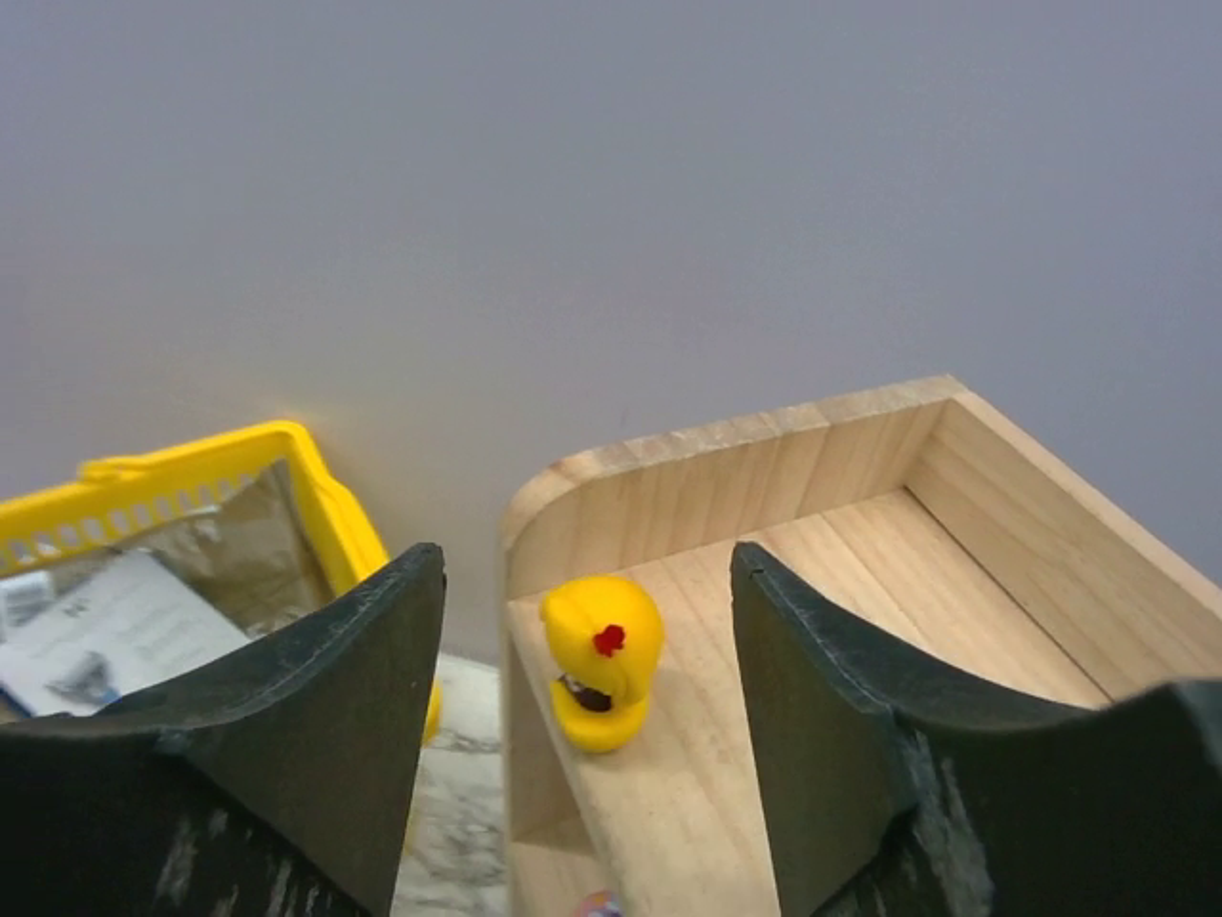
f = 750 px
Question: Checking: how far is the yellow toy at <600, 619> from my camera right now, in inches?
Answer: 8.1 inches

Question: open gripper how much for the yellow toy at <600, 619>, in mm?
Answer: 28 millimetres

